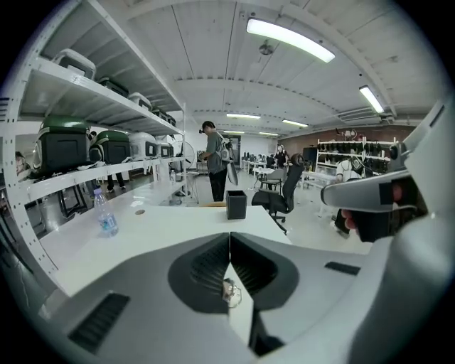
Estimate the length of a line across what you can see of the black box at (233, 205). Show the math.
Real span ≈ 8.9 cm
Edges: (226, 205), (246, 205)
Span in the image = 246 - 226 = 20 px
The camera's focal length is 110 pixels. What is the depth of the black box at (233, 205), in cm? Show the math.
Depth = focal length · real span / span in the image = 110 · 8.9 / 20 = 49.0 cm
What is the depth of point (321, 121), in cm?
326.7
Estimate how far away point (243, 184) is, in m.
3.75
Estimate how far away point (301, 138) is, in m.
4.47
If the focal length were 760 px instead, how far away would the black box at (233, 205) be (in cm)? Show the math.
Depth = focal length · real span / span in the image = 760 · 8.9 / 20 = 338.2 cm
